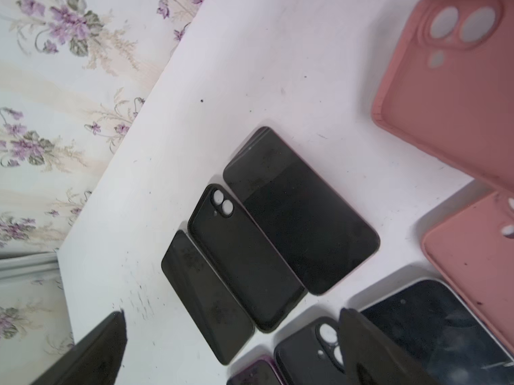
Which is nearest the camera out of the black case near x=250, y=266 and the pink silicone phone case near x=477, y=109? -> pink silicone phone case
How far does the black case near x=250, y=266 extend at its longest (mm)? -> 154
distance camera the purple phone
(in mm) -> 224
